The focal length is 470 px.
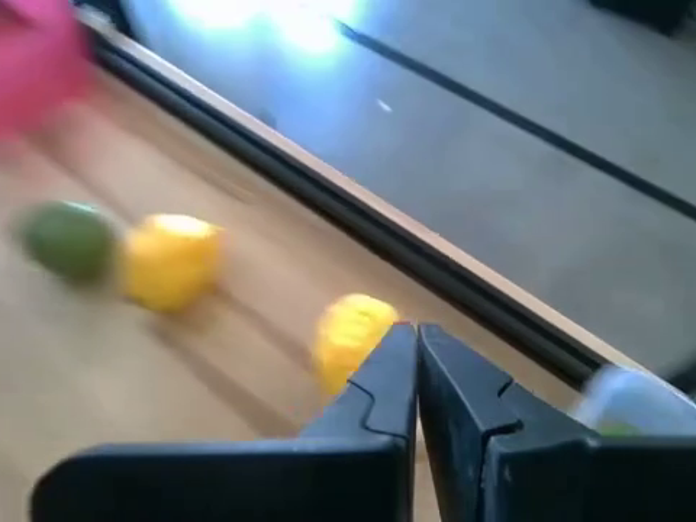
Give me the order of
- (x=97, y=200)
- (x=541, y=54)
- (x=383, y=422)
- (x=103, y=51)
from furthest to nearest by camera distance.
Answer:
1. (x=541, y=54)
2. (x=103, y=51)
3. (x=97, y=200)
4. (x=383, y=422)

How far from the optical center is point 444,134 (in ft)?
5.578

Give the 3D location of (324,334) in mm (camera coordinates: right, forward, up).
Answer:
(-13, 266, -41)

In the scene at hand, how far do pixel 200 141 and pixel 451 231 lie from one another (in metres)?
1.138

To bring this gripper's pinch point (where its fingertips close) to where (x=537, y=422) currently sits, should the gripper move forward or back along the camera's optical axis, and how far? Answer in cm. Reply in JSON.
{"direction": "back", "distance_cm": 4.8}

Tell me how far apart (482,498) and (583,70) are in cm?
230.0

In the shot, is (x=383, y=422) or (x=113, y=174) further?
(x=113, y=174)

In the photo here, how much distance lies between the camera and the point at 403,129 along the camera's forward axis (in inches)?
67.39

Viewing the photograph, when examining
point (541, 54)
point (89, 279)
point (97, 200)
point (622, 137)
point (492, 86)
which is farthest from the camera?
point (541, 54)

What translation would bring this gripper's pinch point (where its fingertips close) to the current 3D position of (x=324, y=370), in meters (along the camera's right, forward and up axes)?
(-0.030, 0.150, -0.041)

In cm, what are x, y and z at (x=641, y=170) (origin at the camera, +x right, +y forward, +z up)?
(106.0, 162.1, 32.7)

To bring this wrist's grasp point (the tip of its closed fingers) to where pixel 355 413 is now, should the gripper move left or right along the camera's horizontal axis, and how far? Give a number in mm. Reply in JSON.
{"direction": "left", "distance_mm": 17}

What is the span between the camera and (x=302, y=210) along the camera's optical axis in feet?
1.188

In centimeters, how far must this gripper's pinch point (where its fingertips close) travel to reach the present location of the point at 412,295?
21.6

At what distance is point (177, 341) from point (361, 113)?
158.8 cm

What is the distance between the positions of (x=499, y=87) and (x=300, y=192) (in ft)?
5.784

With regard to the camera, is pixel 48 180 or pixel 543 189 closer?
pixel 48 180

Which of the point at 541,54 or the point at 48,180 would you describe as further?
the point at 541,54

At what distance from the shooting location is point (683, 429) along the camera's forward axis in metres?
0.218

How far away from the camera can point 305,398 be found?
282 millimetres

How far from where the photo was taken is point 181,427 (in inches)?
10.70

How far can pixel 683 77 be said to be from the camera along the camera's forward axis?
6.392ft

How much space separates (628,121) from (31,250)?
6.691 feet

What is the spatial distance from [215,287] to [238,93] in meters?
1.664

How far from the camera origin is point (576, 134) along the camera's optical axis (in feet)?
5.648

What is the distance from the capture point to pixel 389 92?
6.029 feet

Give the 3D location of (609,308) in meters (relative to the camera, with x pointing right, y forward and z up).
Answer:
(0.753, 1.298, -0.135)
